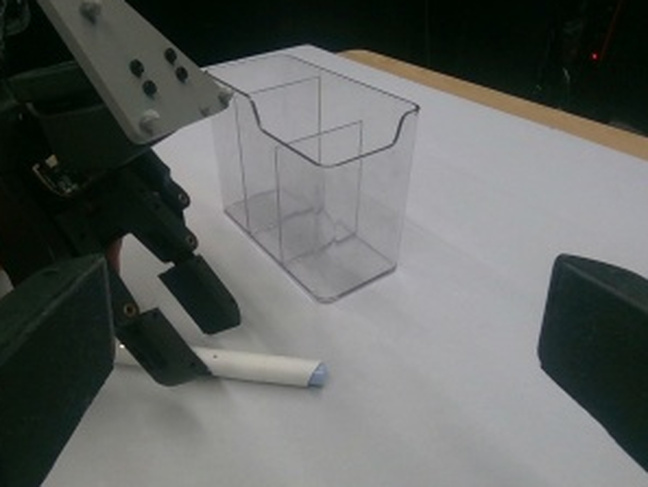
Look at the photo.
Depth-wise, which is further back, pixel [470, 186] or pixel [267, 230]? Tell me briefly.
Pixel [470, 186] is the more distant one.

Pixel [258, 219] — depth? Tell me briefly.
I'd say 294 millimeters.

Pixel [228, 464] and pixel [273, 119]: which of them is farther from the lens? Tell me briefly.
The farther one is pixel [273, 119].

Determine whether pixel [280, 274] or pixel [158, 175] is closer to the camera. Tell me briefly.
It looks like pixel [158, 175] is nearer.

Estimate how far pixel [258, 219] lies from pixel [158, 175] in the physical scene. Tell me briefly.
The distance is about 85 millimeters.

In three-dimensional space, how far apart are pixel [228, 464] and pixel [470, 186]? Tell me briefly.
Roughly 281 millimeters in a straight line.

